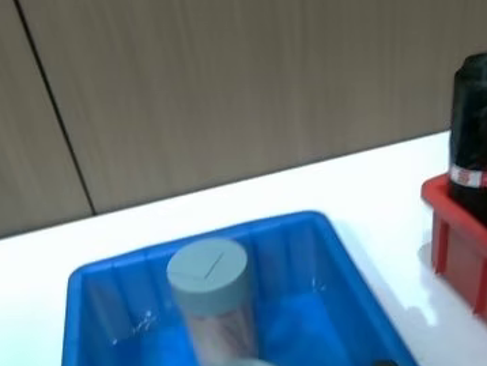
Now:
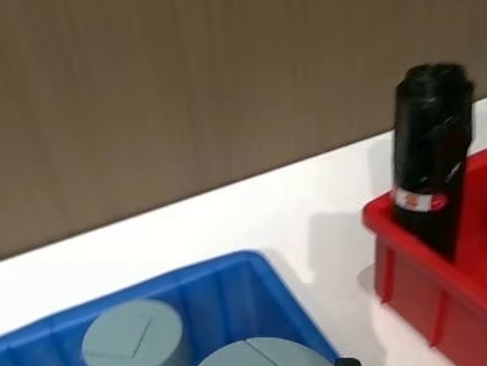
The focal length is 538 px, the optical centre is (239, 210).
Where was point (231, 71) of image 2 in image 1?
[322, 58]
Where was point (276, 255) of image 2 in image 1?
[345, 223]
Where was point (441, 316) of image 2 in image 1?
[484, 285]
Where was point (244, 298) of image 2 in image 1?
[307, 252]
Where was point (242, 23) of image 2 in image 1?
[334, 15]
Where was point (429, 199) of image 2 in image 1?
[479, 175]
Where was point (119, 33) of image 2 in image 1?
[223, 21]
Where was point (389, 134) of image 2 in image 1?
hidden
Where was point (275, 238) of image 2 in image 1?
[348, 211]
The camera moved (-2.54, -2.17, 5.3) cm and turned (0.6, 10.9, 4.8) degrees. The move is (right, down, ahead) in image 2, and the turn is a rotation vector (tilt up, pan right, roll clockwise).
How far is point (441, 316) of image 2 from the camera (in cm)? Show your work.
Match in image 1: (484, 285)
Lens distortion: small
With the camera's turn undone = (484, 285) rotated by (-0.6, -10.9, -4.8) degrees = (374, 270)
Parallax in x = 374 - 441 = -67 px
Pixels from centre = 374 - 239 = 135 px
Depth = (focal length * move right - pixels from centre * move ahead) / parallax = (538 * (-2.54) - 135 * 5.3) / (-67) = (-1366.52 - 715.5) / (-67) = -2082.02 / (-67) = 31.1 cm
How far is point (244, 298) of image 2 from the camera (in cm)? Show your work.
Match in image 1: (307, 252)
Lens distortion: small
With the camera's turn undone = (307, 252) rotated by (-0.6, -10.9, -4.8) degrees = (208, 256)
Parallax in y = 256 - 298 = -42 px
Pixels from centre = 256 - 210 = 46 px
Depth = (focal length * move down - pixels from centre * move ahead) / parallax = (538 * (-2.17) - 46 * 5.3) / (-42) = (-1167.46 - 243.8) / (-42) = -1411.26 / (-42) = 33.6 cm
